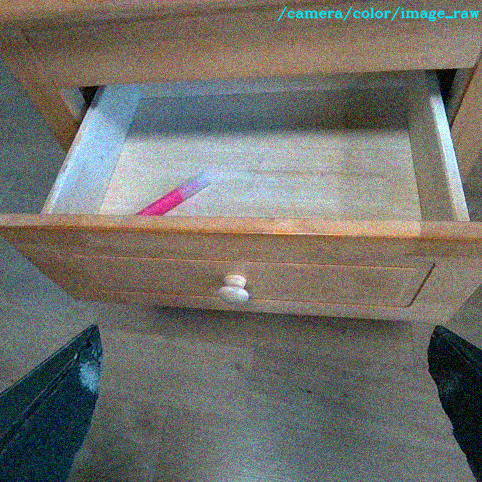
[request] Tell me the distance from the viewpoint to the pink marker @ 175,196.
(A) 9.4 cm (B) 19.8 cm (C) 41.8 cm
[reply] C
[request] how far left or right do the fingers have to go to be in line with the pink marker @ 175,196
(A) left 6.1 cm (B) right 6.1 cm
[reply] A
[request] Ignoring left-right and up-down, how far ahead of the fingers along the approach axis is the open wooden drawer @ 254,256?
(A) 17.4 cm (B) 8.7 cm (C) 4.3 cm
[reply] A
